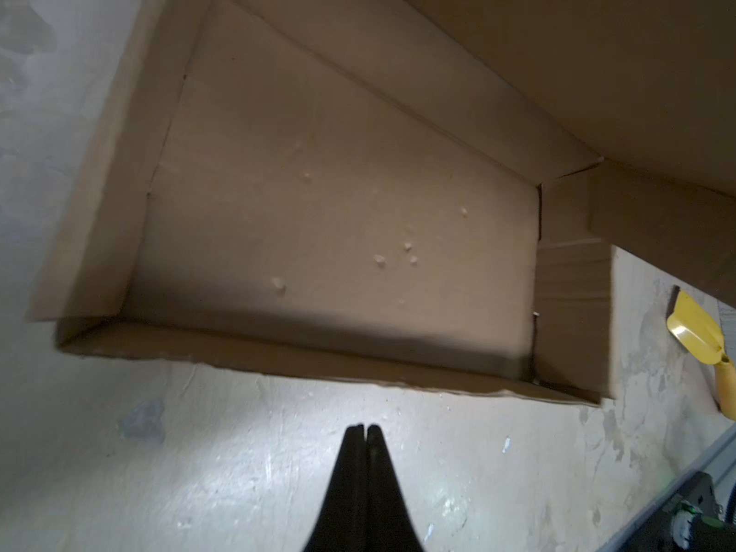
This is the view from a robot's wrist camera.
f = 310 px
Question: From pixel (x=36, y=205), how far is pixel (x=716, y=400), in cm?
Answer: 71.9 cm

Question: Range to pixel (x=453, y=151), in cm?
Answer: 22.0 cm

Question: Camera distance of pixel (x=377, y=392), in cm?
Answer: 18.1 cm

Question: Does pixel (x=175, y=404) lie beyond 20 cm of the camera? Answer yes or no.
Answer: No

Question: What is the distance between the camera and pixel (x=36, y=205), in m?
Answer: 0.115 m

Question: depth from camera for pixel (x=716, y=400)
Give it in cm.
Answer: 44.4 cm

